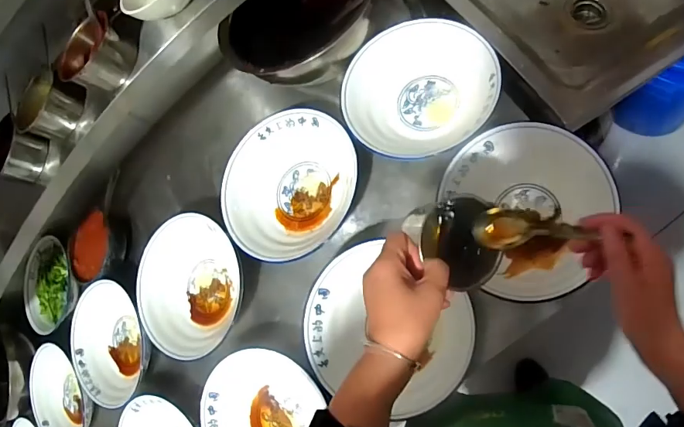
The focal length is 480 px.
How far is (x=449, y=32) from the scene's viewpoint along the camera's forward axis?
75.9 cm

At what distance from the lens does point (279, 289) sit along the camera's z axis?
2.708 ft

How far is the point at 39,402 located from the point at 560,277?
4.026 ft

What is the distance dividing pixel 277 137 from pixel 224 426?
0.497m

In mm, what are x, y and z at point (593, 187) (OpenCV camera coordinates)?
(387, -50, 669)

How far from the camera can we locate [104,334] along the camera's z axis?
0.935m

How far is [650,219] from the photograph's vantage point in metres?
1.250

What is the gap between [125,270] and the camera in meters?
0.901

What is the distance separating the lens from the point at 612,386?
114.1 centimetres

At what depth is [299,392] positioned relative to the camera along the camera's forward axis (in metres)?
0.773

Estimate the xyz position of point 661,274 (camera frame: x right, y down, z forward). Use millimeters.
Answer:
(262, 45, 327)

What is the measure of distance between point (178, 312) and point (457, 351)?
0.523 metres

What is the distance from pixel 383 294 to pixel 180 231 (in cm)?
55.1

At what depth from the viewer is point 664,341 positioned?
1.023 feet

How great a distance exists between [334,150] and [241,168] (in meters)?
0.162

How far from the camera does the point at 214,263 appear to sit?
849mm

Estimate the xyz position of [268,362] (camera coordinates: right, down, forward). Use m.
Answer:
(-0.143, 0.267, 0.842)
